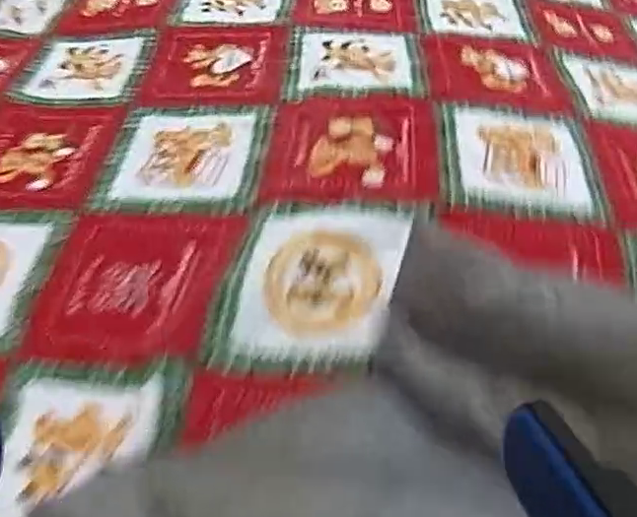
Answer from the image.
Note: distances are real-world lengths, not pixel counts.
> Length of the straight line joining the point at x=1, y=45 and the point at x=141, y=424?
Approx. 13.9 in.
> Say which is nearer to the lens: the point at x=1, y=45 or the point at x=422, y=126.
The point at x=422, y=126.
> what is distance of the point at x=141, y=424 to the camera
Approx. 9.0 in.
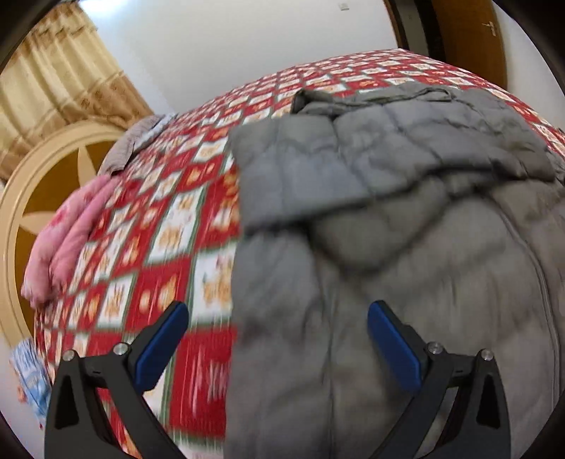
> Length of the straight line joining the point at x=135, y=252 and the point at x=362, y=111?
Approx. 14.8 in.
> Say which is nearer to the lens: the point at x=354, y=331 or the point at x=163, y=71.
The point at x=354, y=331.
> what is distance of the point at x=253, y=328 to the camera
Approx. 4.8 in.
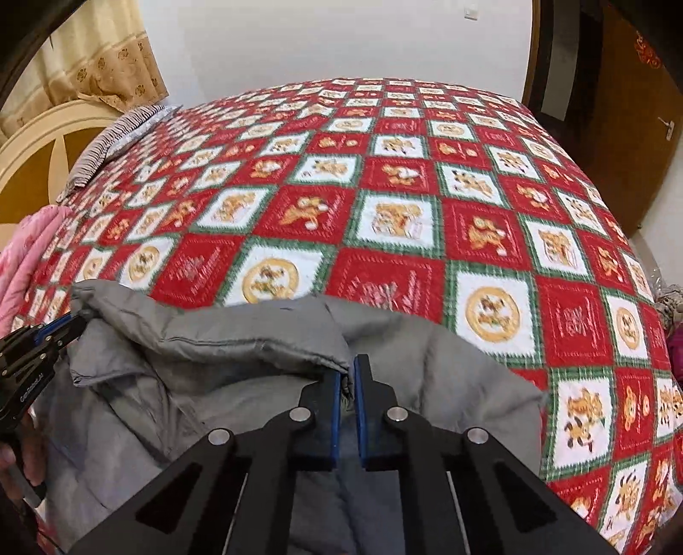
> Length of the straight line joining the point at x=387, y=494 and the point at x=540, y=338?
Approx. 6.7 in.
> Say which is nearer to the lens: the point at x=235, y=105 or the point at x=410, y=108.
The point at x=410, y=108.
> what is distance of the point at x=339, y=374 to the camera
Approx. 4.3 in.
